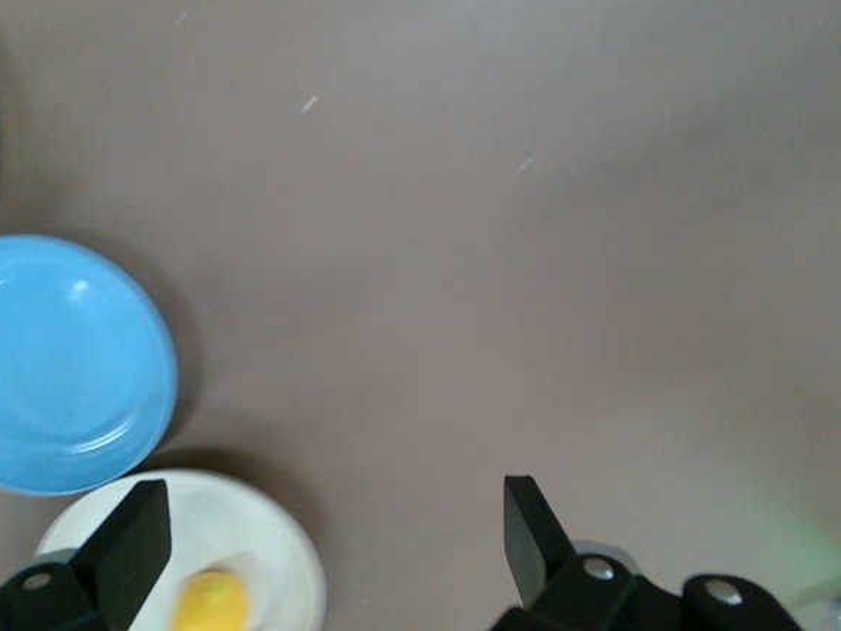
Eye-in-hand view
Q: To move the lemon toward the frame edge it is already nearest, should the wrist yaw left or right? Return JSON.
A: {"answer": "right"}
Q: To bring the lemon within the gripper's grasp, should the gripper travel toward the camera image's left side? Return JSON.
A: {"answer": "yes"}
